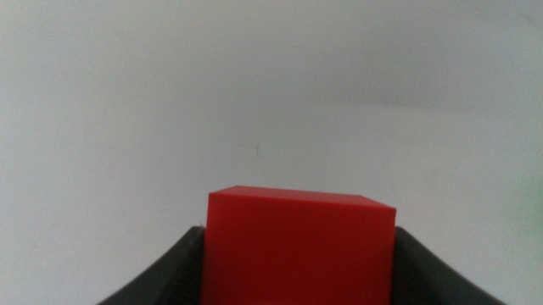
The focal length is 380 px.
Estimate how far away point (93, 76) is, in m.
0.263
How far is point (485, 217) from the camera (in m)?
0.274
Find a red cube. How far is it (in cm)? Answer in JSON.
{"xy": [299, 244], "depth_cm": 10.3}
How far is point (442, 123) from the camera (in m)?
0.280
